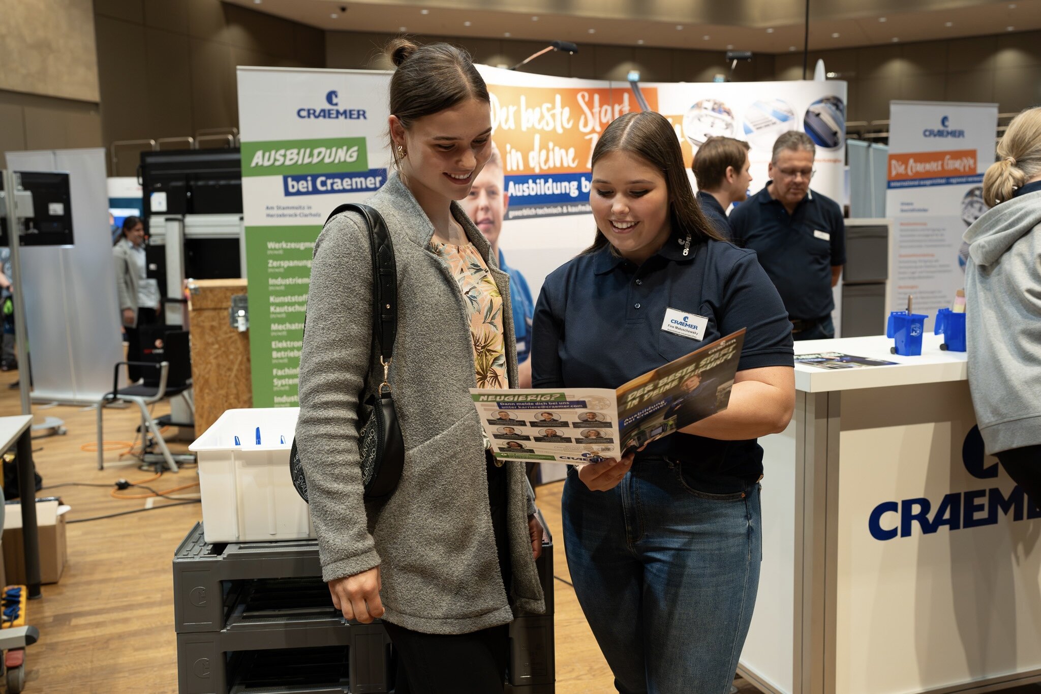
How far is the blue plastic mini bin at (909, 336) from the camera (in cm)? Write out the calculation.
Edge pixels: (906, 311), (906, 355)
Physical size ≈ 12.9 cm
Size in the image = 355 − 311 = 44 px
Focal length ≈ 810 px
Distance = focal length × physical size ÷ size in the image = 810 × 12.9 ÷ 44 = 237.5 cm
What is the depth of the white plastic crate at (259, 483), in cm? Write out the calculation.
Edge pixels: (251, 408), (251, 541)
Physical size ≈ 29.1 cm
Size in the image = 541 − 408 = 133 px
Distance = focal length × physical size ÷ size in the image = 810 × 29.1 ÷ 133 = 177.2 cm
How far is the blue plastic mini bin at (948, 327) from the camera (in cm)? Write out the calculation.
Edge pixels: (949, 308), (949, 351)
Physical size ≈ 12.6 cm
Size in the image = 351 − 308 = 43 px
Distance = focal length × physical size ÷ size in the image = 810 × 12.6 ÷ 43 = 237.3 cm
